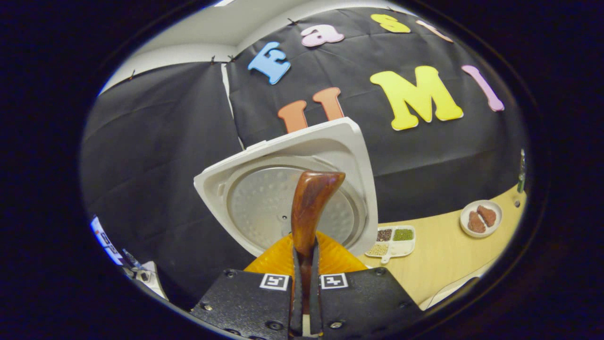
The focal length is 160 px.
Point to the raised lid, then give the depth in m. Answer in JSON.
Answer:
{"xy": [344, 156], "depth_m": 0.139}

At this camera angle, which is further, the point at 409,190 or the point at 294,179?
the point at 409,190

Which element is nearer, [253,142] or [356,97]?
[356,97]

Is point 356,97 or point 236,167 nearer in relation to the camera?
point 236,167

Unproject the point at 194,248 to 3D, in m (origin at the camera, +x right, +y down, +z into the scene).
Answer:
(-0.663, 0.520, 0.614)

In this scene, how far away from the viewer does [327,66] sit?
0.524 metres

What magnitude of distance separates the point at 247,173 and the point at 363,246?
180 mm

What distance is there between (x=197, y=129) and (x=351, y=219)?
83.4 cm

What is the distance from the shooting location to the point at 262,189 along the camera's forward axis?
172mm

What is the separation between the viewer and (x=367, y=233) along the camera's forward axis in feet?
0.509

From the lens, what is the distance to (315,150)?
0.469ft

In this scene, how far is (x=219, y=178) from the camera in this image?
0.600ft

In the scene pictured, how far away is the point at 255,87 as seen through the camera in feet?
2.372

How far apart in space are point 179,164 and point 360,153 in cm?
93.6

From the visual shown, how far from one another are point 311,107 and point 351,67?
29.7 centimetres

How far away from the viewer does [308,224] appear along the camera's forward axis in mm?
100

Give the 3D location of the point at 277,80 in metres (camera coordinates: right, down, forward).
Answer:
(-0.142, -0.560, 0.658)

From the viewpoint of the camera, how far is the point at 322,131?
0.129 meters
